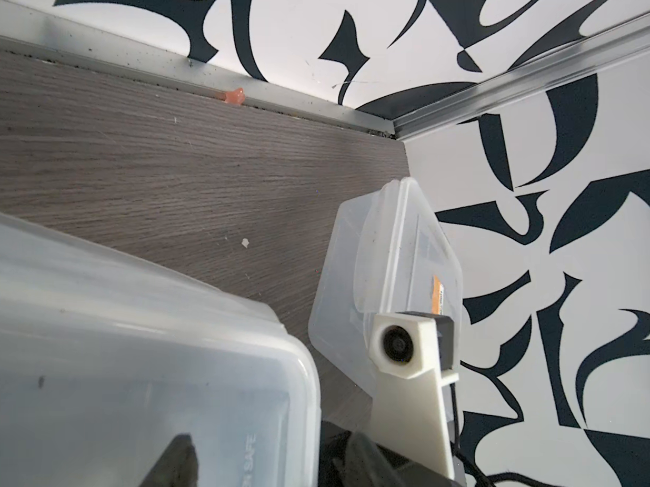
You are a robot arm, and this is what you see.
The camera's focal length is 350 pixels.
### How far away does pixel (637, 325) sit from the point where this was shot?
approximately 534 mm

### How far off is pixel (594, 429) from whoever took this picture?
approximately 567 mm

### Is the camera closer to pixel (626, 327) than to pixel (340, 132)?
no

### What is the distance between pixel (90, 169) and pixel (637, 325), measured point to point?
approximately 649 mm

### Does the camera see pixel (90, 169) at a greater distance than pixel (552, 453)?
no

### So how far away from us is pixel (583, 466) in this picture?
approximately 576 mm

